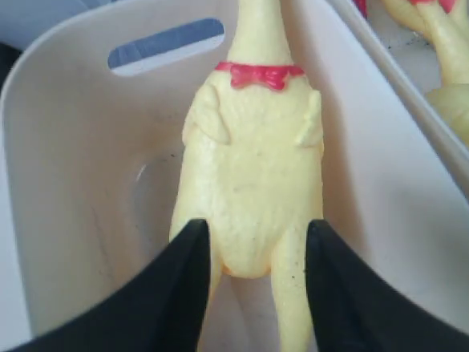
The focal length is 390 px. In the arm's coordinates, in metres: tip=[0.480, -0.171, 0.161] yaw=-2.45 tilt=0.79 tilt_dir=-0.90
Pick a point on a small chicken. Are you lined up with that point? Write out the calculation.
Small chicken: at (250, 177)
Spot straight below the gripper: (251, 292)
Gap right in the image ~ -0.002 m
Gap up in the image ~ 0.052 m
Image right, in the arm's axes = (cos(yaw), sin(yaw)) = (cos(-2.45), sin(-2.45)) = (-0.770, -0.638)
Image up, in the arm's axes = (-sin(yaw), cos(yaw)) = (0.638, -0.770)
Move = gap right * image right + gap up * image up = -0.002 * (-0.770, -0.638) + 0.052 * (0.638, -0.770) = (0.035, -0.039) m
Goal = tip + move = (0.480, -0.171) + (0.035, -0.039) = (0.515, -0.210) m
Length of the move = sqrt(0.035**2 + (-0.039)**2) = 0.052 m
Lined up (within 0.02 m)? 0.052 >= 0.02, so no
